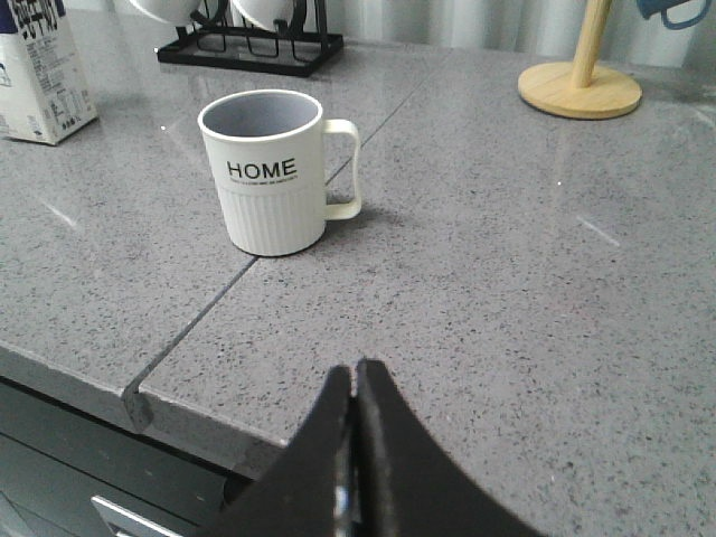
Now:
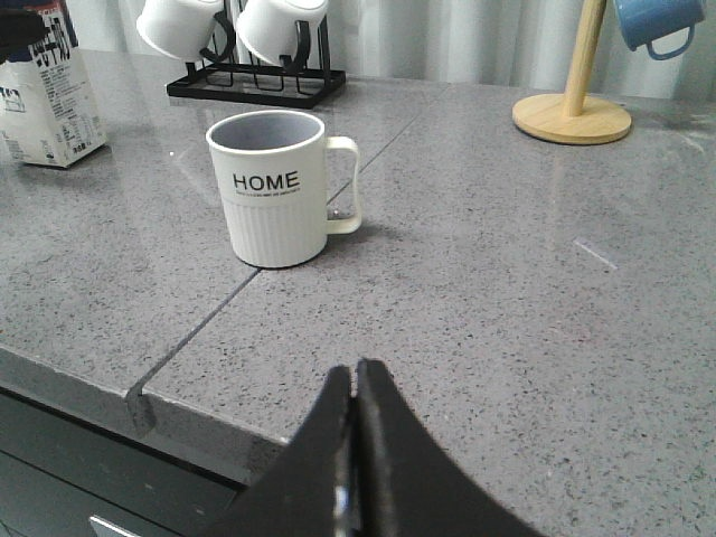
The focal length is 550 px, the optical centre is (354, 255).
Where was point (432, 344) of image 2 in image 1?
[434, 339]
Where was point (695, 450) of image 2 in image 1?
[700, 454]
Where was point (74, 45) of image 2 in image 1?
[61, 14]
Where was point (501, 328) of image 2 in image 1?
[505, 322]
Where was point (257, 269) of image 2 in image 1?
[254, 257]
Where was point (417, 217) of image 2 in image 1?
[419, 200]
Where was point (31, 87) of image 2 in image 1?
[17, 61]
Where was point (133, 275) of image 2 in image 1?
[127, 264]
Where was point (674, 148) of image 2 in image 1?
[684, 123]
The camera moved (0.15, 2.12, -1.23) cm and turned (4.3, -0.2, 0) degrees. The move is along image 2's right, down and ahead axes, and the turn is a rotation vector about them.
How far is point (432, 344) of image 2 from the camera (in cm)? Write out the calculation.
In image 1: (434, 339)
Lens distortion: small
With the camera's turn undone = (434, 339) rotated by (-4.3, 0.2, 0) degrees = (437, 382)
Disparity in y = 382 - 344 = 38 px
Pixels from centre = 382 - 255 = 127 px
Depth = (focal length · move down - pixels from centre · move ahead) / disparity = (550 · 2.12 - 127 · (-1.23)) / 38 = (1166 - (-156.21)) / 38 = 1322.21 / 38 = 34.8 cm
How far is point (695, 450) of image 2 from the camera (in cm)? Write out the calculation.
In image 1: (700, 454)
Lens distortion: small
With the camera's turn undone = (700, 454) rotated by (-4.3, 0.2, 0) degrees = (713, 503)
Disparity in y = 503 - 450 = 53 px
Pixels from centre = 503 - 255 = 248 px
Depth = (focal length · move down - pixels from centre · move ahead) / disparity = (550 · 2.12 - 248 · (-1.23)) / 53 = (1166 - (-305.04)) / 53 = 1471.04 / 53 = 27.8 cm
